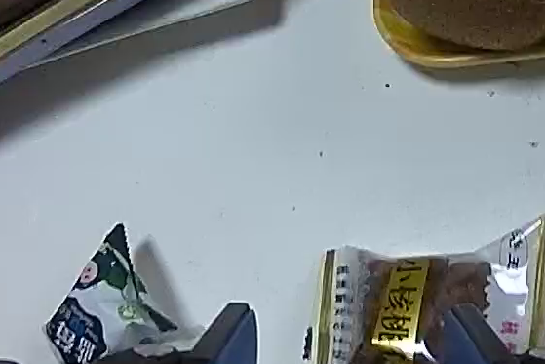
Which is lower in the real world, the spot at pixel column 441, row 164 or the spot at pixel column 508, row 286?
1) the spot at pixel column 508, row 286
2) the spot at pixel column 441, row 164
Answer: 2) the spot at pixel column 441, row 164
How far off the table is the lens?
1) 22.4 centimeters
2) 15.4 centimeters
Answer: 1) 22.4 centimeters
